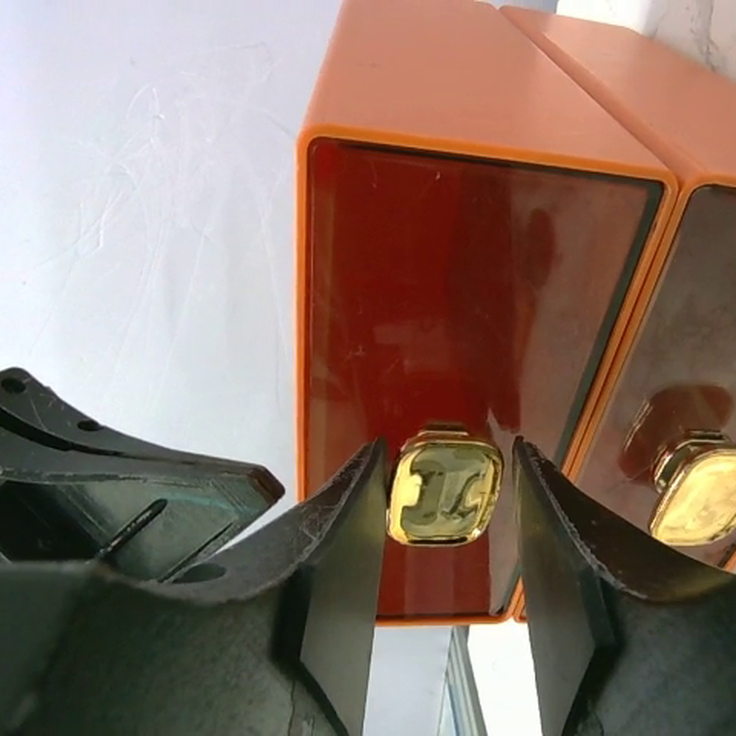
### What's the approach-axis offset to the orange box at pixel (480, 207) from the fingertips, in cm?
about 1.6 cm

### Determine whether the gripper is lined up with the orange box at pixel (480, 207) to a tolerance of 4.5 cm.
no

